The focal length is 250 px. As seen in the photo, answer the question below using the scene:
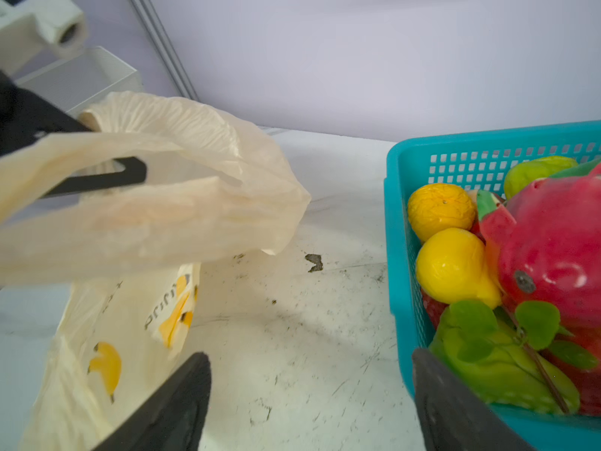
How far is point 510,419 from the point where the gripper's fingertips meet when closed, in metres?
0.133

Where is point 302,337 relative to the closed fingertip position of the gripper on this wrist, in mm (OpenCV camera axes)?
(1, 73, 201)

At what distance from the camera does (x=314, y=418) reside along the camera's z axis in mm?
248

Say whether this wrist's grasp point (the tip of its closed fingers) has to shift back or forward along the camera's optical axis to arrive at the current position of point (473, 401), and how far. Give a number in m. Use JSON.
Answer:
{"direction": "back", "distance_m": 0.030}

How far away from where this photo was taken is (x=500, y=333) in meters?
0.176

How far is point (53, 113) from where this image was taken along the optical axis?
0.170m

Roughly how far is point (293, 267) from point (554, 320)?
265 millimetres

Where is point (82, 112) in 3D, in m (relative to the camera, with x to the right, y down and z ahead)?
(-0.158, -0.077, 0.186)

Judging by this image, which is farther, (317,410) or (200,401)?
(317,410)

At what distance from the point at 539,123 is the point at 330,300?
1.248ft

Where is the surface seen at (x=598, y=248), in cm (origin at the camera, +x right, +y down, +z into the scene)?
(15.9, 1.2, 13.0)

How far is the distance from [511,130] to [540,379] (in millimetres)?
224

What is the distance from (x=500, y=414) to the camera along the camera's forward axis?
144 mm

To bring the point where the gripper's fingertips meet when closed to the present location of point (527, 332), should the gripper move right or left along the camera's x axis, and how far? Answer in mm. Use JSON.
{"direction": "right", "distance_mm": 138}

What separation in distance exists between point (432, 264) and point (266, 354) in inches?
7.98

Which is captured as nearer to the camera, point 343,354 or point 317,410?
point 317,410

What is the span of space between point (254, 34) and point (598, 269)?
57.3cm

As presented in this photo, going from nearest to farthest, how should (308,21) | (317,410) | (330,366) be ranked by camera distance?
1. (317,410)
2. (330,366)
3. (308,21)

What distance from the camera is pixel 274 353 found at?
0.962 feet

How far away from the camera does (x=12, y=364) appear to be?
374 millimetres

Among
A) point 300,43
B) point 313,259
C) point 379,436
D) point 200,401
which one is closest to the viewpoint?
point 200,401

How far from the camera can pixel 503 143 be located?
0.266m

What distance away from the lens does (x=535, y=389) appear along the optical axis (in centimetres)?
17.1

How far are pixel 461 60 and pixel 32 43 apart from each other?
1.513 feet

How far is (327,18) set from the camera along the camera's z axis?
15.74 inches

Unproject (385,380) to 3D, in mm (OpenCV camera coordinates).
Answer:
(84, 143, 251)

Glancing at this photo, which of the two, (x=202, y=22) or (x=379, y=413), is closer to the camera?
(x=379, y=413)
